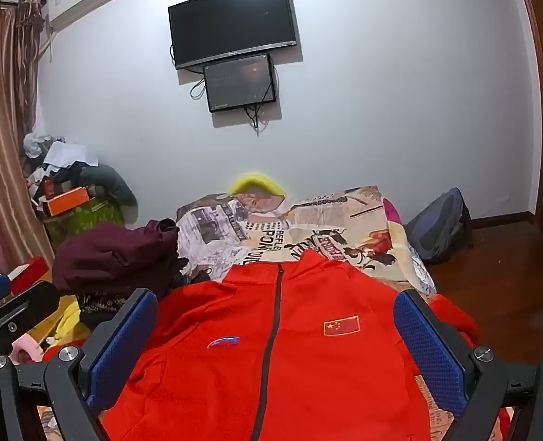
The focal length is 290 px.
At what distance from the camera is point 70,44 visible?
144.9 centimetres

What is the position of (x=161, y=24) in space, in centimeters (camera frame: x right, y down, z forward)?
(-70.1, -123.6, 141.4)

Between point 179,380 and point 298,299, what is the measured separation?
0.837 feet

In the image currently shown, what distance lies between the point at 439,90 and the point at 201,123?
151.1 centimetres

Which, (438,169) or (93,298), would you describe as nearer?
(93,298)

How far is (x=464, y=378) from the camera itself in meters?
0.061

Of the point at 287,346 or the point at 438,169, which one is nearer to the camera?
the point at 287,346

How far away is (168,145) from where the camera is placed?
5.634ft

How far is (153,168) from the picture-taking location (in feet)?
5.840

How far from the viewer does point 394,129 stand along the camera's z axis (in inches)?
61.81

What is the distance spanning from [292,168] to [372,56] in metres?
0.855

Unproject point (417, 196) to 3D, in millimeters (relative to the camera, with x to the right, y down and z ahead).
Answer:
(963, -155, 1716)

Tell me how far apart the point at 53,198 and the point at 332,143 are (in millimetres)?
1750

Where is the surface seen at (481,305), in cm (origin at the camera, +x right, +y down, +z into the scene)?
(101.4, 41.6, 107.2)

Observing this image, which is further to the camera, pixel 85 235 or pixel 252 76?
pixel 252 76

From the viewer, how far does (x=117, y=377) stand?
0.243 feet

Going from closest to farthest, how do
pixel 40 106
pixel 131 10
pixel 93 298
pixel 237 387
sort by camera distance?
pixel 237 387 < pixel 93 298 < pixel 131 10 < pixel 40 106

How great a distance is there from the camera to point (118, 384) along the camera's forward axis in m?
0.074

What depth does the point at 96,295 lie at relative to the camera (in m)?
0.490

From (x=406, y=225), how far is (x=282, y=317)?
1408 millimetres

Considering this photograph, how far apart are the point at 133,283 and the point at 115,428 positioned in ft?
0.885

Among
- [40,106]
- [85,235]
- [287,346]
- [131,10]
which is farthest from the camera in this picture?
[40,106]

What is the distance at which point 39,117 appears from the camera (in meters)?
1.613
